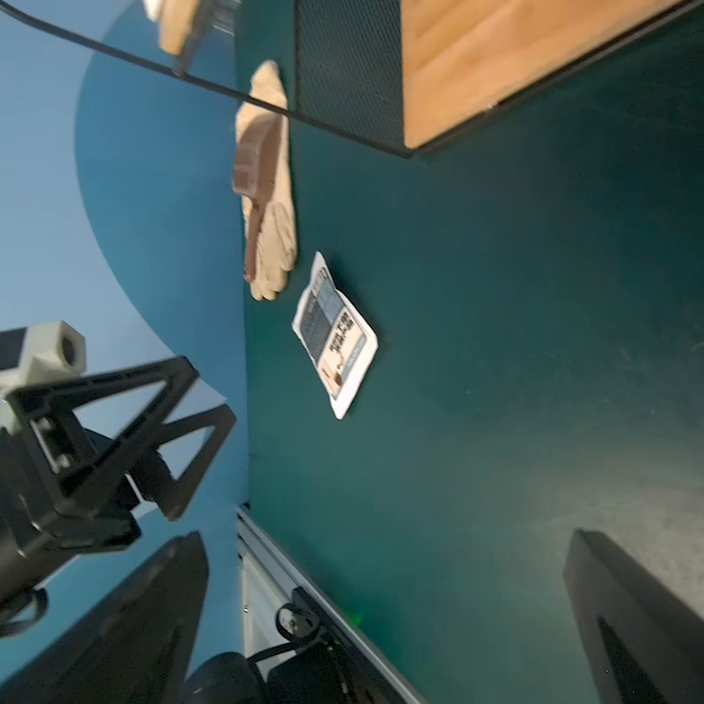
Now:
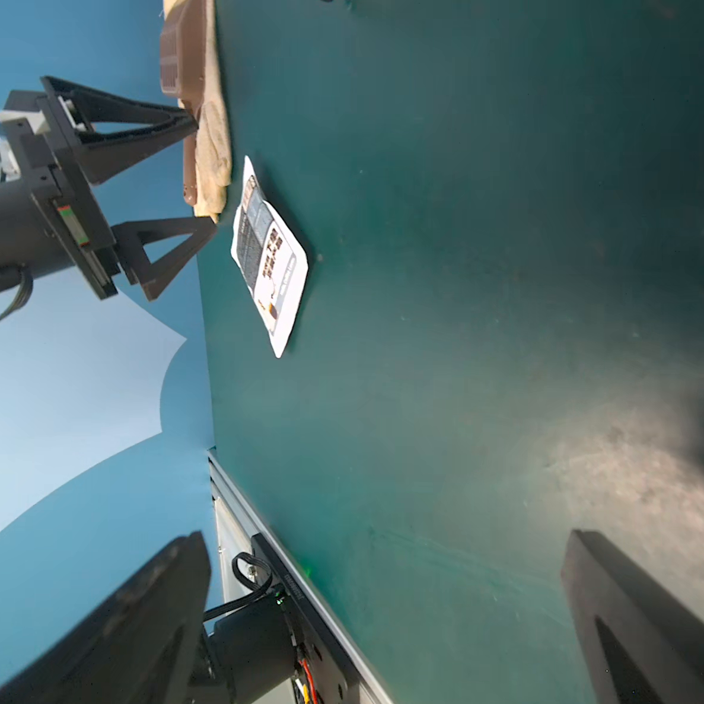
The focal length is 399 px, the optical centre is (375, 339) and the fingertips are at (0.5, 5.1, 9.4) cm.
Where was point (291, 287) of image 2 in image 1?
[359, 361]
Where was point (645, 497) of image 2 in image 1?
[666, 524]
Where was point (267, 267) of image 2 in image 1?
[336, 342]
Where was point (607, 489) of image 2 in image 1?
[639, 520]
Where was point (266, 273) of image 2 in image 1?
[334, 347]
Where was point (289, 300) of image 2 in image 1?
[355, 371]
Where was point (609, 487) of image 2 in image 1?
[640, 518]
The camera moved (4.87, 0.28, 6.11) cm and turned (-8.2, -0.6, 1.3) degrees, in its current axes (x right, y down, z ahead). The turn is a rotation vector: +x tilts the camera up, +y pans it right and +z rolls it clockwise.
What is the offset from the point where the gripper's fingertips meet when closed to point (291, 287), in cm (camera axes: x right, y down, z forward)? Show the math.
In image 1: (359, 361)
Lens distortion: small
With the camera's turn undone = (359, 361) rotated by (8.2, 0.6, -1.3) degrees = (363, 304)
Disparity in x = 363 - 291 = 72 px
Pixels from centre = 363 - 375 = -12 px
Depth = (focal length * move right - pixels from centre * move ahead) / disparity = (399 * 4.87 - (-12) * 6.11) / 72 = (1943.13 - (-73.32)) / 72 = 2016.45 / 72 = 28.0 cm
Right of the camera: about -5.9 cm
Down from the camera: about -3.3 cm
From the fingertips = (right, down, depth) - fingertips = (-5.9, -3.3, 28.0) - (0.5, 5.1, 9.4) = (-6.4, -8.4, 18.6) cm
If I closed now, would that point be between the fingertips? no
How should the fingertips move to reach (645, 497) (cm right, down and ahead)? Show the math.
In image 1: (666, 524)
Lens distortion: small, but non-square pixels can throw off triangulation
Depth by eye: about 11.8 cm
Right of the camera: about 8.0 cm
Down from the camera: about 4.4 cm
From the fingertips = (right, down, depth) - fingertips = (8.0, 4.4, 11.8) - (0.5, 5.1, 9.4) = (7.5, -0.7, 2.4) cm
If I closed now, would that point be between the fingertips? no
